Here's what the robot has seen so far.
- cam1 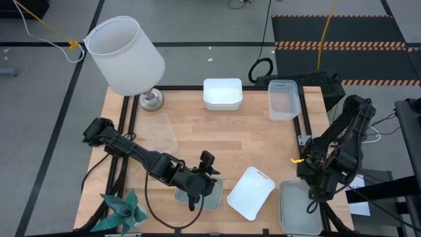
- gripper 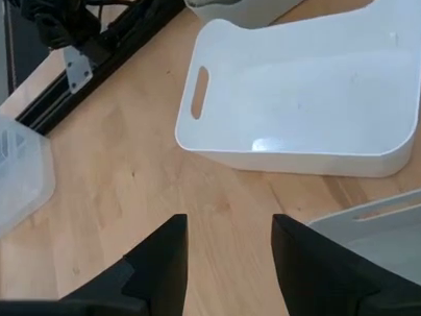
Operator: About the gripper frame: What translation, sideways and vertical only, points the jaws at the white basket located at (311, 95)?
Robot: right by 10.0 centimetres, up by 1.2 centimetres
